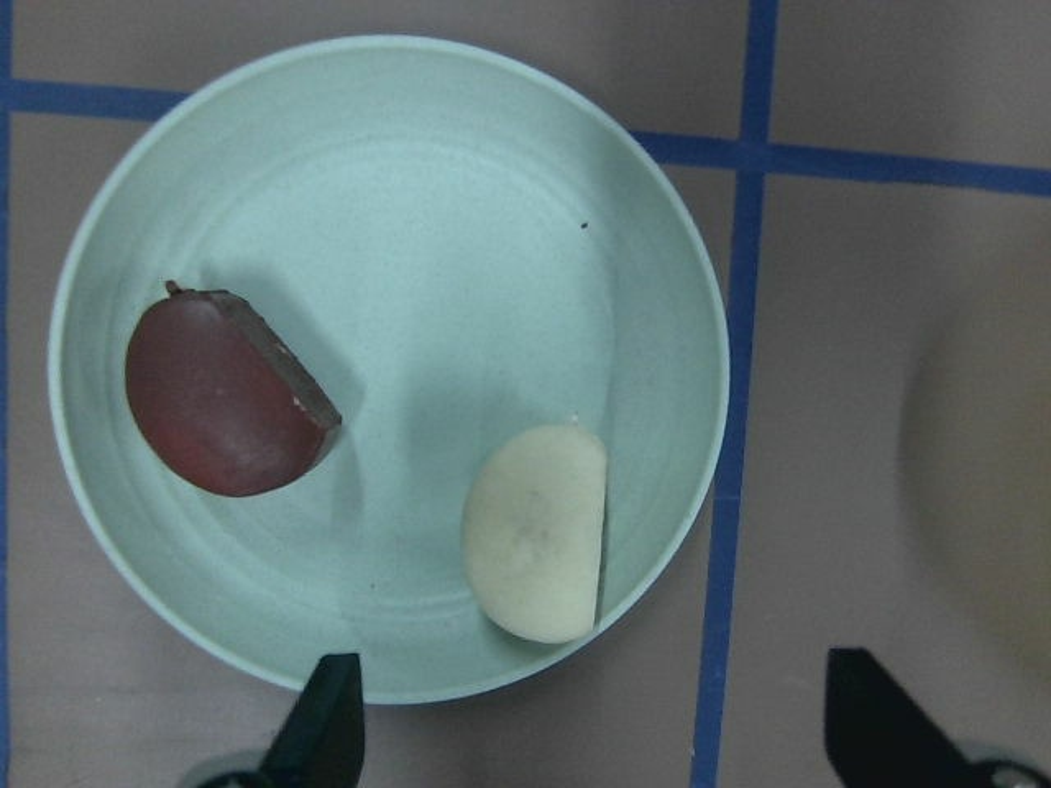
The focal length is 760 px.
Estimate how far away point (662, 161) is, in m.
0.252
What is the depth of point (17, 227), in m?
0.233
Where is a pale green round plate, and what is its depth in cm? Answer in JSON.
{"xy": [411, 148], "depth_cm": 24.0}
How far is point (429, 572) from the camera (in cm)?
25.5
